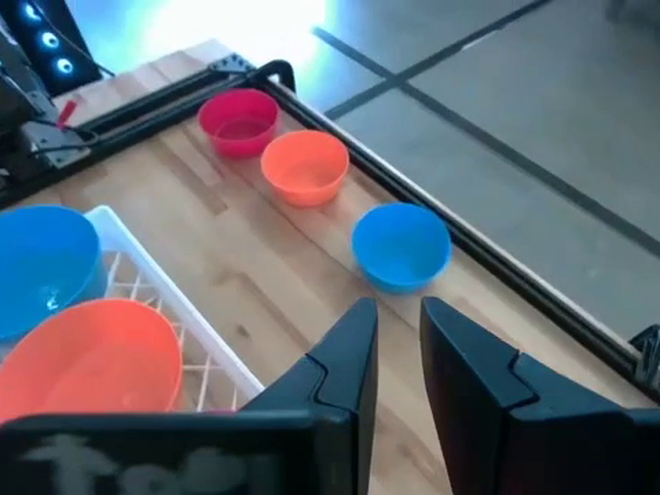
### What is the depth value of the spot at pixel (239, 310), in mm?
540 millimetres

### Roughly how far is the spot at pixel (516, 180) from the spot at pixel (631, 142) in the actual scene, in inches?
24.8 inches

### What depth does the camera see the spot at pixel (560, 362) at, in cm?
48.3 centimetres

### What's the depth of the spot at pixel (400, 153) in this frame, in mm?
1892 millimetres

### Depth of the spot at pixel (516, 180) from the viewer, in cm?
177.7 centimetres

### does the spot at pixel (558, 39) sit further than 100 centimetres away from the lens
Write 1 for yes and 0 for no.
1

